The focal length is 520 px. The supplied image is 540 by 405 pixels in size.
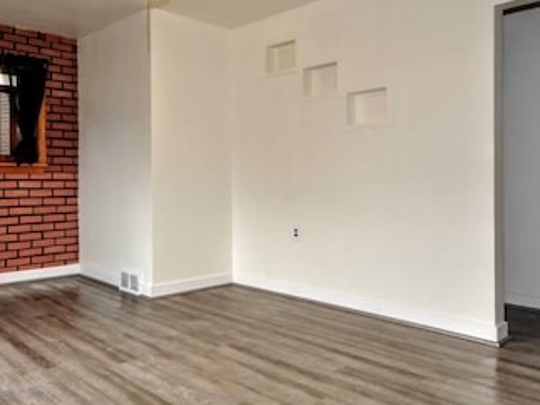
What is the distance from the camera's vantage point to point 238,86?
5435 millimetres

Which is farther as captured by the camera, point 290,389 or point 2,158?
point 2,158

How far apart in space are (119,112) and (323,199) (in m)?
2.25

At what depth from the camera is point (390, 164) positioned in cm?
413

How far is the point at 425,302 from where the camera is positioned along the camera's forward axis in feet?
13.0

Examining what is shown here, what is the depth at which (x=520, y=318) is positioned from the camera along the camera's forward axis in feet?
14.1

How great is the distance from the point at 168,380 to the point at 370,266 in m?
2.01

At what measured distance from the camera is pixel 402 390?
9.27ft

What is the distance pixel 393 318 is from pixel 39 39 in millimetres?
4574

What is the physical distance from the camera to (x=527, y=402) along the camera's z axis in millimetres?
2712

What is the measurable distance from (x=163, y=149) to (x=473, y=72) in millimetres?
2775

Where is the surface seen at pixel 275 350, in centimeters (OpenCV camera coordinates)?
(3, 97, 345)

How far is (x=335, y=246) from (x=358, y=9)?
2008 millimetres

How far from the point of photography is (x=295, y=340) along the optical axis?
144 inches

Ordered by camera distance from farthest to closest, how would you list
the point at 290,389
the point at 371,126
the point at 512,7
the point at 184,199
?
the point at 184,199
the point at 371,126
the point at 512,7
the point at 290,389

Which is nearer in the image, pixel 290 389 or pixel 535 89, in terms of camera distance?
pixel 290 389

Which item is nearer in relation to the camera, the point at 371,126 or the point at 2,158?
the point at 371,126

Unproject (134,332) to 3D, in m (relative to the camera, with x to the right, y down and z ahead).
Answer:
(-1.00, 0.95, 3.82)

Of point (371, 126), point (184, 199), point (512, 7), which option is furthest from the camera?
point (184, 199)

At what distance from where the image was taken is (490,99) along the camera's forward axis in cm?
355

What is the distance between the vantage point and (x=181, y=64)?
5.04m

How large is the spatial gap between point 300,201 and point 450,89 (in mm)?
1705

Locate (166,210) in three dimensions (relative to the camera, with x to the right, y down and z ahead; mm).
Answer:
(-1002, 68, 4960)
